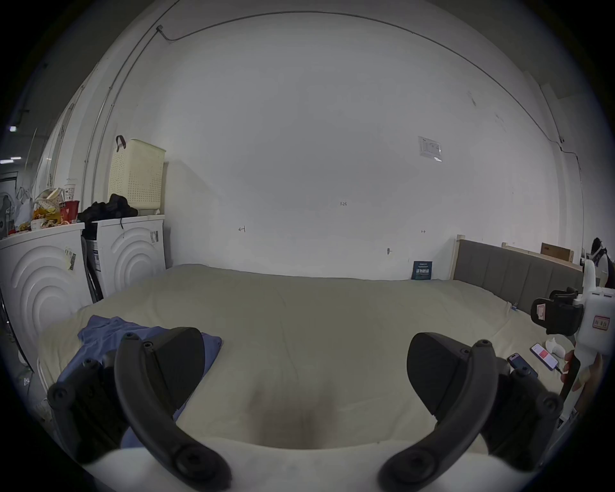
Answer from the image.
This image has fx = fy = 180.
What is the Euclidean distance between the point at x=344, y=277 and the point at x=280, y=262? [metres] Somewhere around 0.435 metres.
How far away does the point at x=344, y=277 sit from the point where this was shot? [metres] The camera is 1.171 metres from the point at x=344, y=277.
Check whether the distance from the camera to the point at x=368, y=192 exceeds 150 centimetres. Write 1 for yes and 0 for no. 0
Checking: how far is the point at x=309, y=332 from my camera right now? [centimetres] Estimated at 53.1 centimetres.
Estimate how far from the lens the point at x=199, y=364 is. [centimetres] The depth is 7.0 centimetres.
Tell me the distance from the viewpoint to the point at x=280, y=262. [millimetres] About 1162 millimetres from the camera.
